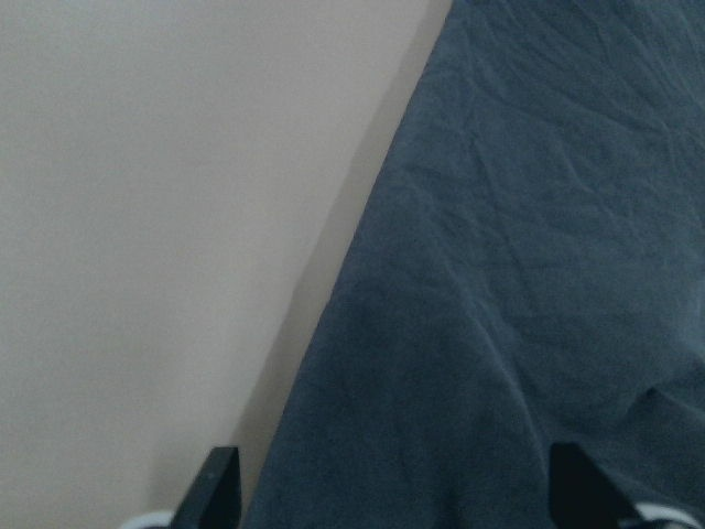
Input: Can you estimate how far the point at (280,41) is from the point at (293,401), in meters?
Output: 0.162m
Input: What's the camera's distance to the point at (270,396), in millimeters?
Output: 208mm
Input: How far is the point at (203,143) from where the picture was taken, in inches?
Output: 8.2in
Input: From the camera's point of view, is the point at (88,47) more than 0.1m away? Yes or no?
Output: Yes
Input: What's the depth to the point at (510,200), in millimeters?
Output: 294mm
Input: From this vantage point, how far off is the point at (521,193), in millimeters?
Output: 300mm
